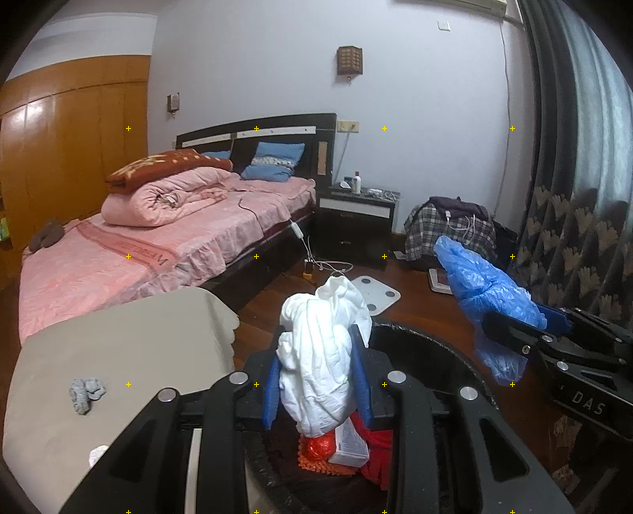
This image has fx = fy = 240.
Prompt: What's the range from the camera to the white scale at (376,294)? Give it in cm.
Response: About 130.1 cm

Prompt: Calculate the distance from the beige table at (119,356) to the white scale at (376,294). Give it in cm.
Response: About 120.9 cm

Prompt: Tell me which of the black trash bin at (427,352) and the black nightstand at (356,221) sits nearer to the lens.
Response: The black trash bin

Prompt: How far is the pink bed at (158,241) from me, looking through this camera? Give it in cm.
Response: About 85.4 cm

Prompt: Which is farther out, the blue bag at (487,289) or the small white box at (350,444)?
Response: The small white box

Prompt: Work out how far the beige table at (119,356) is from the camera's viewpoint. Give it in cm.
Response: About 29.5 cm

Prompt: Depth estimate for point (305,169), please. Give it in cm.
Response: About 175.4 cm

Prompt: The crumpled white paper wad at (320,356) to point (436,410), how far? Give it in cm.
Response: About 4.9 cm

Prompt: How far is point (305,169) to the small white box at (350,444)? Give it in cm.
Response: About 179.7 cm

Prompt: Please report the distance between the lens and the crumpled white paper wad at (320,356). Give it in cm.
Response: About 9.1 cm

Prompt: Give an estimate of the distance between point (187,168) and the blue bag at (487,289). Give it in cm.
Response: About 136.3 cm

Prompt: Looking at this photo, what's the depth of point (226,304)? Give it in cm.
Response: About 106.7 cm

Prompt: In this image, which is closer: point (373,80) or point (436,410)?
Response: Point (436,410)

